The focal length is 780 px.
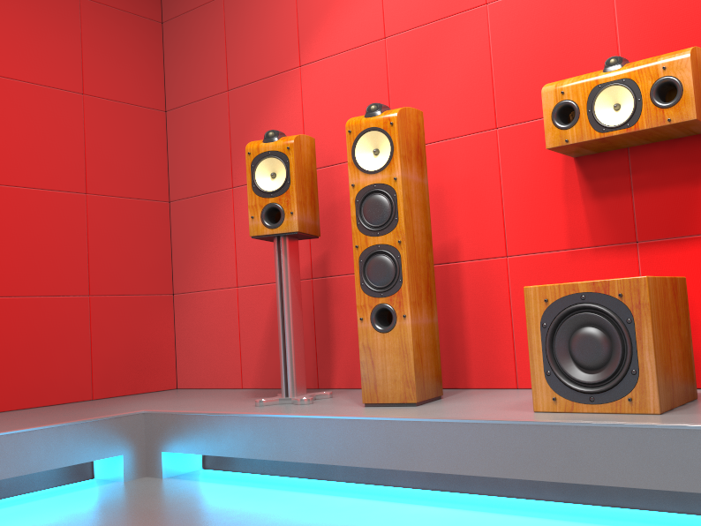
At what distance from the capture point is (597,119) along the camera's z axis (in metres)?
2.51

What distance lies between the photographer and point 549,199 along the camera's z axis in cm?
286

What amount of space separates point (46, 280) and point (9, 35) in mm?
1137

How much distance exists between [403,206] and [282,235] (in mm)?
566

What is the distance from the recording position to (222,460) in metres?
3.08

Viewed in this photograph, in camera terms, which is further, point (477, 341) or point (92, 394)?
point (92, 394)

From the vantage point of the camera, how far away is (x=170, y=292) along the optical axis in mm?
4214

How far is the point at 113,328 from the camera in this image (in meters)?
3.93

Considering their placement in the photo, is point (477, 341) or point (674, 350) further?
point (477, 341)

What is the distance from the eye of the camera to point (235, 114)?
13.0 feet

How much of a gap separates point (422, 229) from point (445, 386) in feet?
2.40

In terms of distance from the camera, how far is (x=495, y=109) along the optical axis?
301 cm

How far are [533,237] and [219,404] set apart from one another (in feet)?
4.56

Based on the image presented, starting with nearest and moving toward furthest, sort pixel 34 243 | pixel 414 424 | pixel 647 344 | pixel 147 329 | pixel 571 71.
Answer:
1. pixel 647 344
2. pixel 414 424
3. pixel 571 71
4. pixel 34 243
5. pixel 147 329

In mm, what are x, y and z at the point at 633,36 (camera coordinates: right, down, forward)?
(982, -786, 2672)

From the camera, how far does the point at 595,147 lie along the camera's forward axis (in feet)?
8.69

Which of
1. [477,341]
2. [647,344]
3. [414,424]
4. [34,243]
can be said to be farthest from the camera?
[34,243]

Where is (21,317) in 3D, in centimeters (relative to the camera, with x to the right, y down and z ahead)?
(-147, 24, 357)

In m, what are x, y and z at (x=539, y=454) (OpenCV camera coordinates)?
(0.49, 0.49, 2.02)

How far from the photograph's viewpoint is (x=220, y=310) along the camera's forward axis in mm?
3986

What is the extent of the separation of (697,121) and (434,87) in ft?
3.75

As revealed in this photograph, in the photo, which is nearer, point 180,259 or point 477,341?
point 477,341

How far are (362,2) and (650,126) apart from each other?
1.55 m
